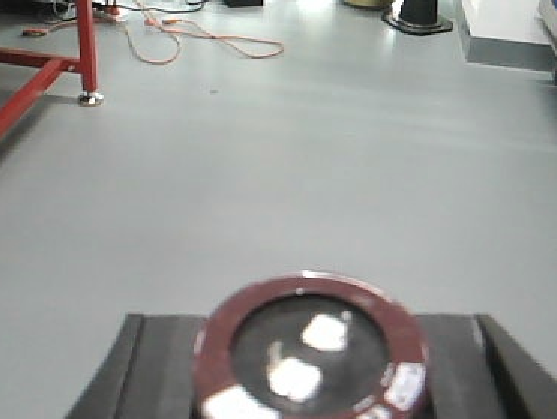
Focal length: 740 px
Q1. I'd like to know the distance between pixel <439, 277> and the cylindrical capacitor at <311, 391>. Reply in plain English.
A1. About 1.78 m, straight-line.

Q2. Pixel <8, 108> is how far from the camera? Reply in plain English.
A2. Somewhere near 2.08 m.

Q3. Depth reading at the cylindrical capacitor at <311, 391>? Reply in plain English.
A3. It's roughly 0.09 m from the lens.

